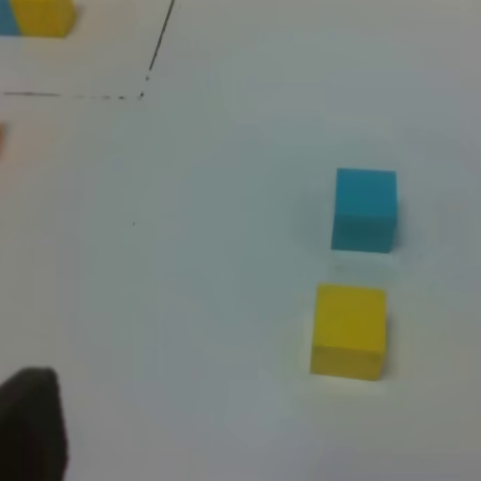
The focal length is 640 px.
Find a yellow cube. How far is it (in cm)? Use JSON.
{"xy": [349, 331], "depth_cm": 35.3}
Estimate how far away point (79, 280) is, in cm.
41.8
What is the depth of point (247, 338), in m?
0.388
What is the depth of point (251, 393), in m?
0.366
